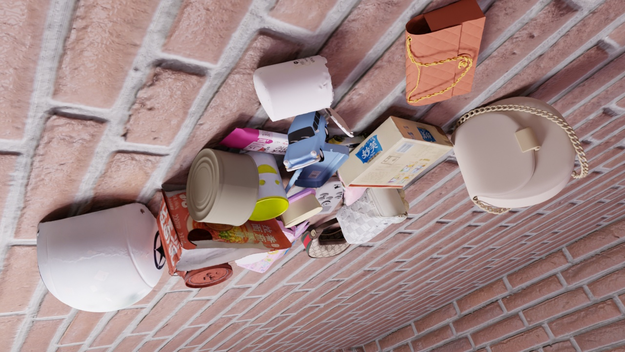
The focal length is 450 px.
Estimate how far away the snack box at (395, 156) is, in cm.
89.1
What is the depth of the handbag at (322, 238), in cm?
121.0
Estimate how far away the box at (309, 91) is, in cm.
66.5
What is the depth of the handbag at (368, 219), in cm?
108.7
